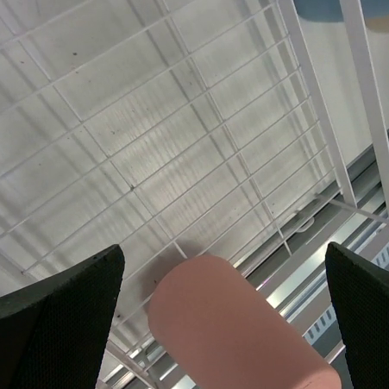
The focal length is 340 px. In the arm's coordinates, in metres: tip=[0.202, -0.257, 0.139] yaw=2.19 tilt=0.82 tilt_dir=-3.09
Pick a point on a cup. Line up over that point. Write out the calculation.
Cup: at (238, 337)
Where the gripper would land: (138, 200)
Offset right in the picture ≈ 0.031 m
Offset up in the picture ≈ -0.075 m
Picture right, in the arm's axes = (cos(yaw), sin(yaw)) = (cos(2.19), sin(2.19)) = (-0.580, 0.814)
Picture up, in the arm's axes = (-sin(yaw), cos(yaw)) = (-0.814, -0.580)
Move = offset right × picture right + offset up × picture up = 0.031 × (-0.580, 0.814) + (-0.075) × (-0.814, -0.580) = (0.043, 0.069) m
Goal = tip + move = (0.202, -0.257) + (0.043, 0.069) = (0.245, -0.188) m
Distance to move = √(0.043² + 0.069²) = 0.081 m
Lined up before moving (within 0.02 m)? 0.081 ≥ 0.02, so no
